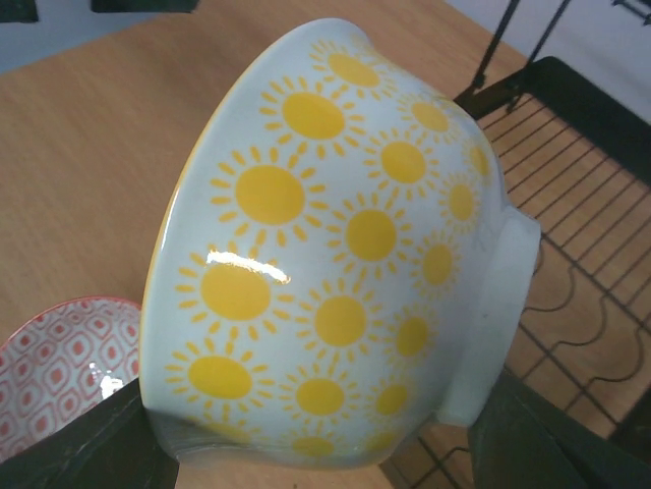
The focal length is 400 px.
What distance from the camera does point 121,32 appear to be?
1.600 ft

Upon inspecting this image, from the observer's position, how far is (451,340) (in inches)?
2.91

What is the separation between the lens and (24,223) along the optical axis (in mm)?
356

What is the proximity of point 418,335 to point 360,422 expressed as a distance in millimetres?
19

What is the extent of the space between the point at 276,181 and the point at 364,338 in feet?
0.096

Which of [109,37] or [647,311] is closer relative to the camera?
[647,311]

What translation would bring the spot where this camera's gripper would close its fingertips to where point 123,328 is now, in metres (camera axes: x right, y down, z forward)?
(-0.136, 0.025, 0.176)

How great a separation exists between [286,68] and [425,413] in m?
0.069

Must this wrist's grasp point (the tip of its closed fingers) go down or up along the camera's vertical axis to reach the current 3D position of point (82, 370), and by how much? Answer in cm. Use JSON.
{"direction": "down", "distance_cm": 5.3}

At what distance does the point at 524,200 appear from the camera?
0.396m

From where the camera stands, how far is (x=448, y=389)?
0.257 ft

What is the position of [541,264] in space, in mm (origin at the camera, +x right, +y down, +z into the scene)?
(201, 21, 364)

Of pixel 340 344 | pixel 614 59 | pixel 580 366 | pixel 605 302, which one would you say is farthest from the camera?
pixel 614 59

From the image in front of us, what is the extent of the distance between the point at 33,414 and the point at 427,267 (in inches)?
11.29

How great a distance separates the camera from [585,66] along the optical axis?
49.2 centimetres

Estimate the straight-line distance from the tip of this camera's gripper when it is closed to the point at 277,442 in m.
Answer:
0.025

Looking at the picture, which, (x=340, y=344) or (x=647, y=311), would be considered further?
(x=647, y=311)

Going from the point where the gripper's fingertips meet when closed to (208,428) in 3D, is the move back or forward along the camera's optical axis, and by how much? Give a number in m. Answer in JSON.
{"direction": "back", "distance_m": 0.023}

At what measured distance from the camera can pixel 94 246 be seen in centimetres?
35.1

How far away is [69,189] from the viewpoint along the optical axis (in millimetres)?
376

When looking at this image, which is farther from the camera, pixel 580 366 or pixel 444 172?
pixel 580 366

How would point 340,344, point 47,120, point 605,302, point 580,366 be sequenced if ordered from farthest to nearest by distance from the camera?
point 47,120 > point 605,302 > point 580,366 > point 340,344

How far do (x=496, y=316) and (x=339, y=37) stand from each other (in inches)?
2.46

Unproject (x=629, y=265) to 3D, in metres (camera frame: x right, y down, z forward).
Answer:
(0.294, 0.023, 0.380)

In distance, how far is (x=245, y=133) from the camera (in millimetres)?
63

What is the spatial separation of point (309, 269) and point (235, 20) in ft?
1.804

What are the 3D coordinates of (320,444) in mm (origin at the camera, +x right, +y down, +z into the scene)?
(0, 37, 72)
